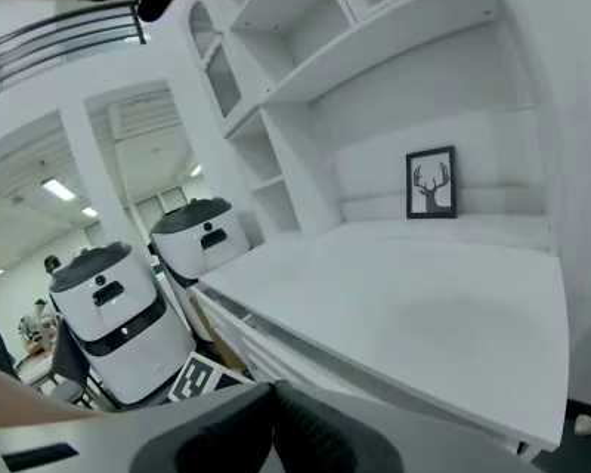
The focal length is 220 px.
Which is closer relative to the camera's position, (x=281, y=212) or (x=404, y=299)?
(x=404, y=299)

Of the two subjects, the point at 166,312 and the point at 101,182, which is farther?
the point at 101,182

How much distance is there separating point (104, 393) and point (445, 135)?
8.192 feet

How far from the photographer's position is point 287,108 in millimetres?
806

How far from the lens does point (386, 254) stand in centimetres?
54.4

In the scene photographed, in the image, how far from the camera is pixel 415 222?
690 mm

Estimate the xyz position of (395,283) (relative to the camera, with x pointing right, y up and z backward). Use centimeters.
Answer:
(19.5, -8.6, -41.5)

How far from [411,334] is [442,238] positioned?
34.3 centimetres

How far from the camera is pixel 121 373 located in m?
0.886

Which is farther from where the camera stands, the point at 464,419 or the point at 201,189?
the point at 201,189

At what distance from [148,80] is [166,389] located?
8.538ft

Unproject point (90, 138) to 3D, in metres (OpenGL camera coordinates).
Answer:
(-1.681, 0.904, -1.424)

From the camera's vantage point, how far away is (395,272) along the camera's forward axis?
45.2cm

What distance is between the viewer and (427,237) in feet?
1.827

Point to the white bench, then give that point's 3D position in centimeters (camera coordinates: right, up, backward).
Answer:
(417, 305), at (20.0, -10.6, -33.4)

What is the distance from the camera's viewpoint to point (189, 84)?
1538 mm

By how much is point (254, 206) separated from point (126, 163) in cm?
344.5

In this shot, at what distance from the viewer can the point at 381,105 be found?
70.1 cm
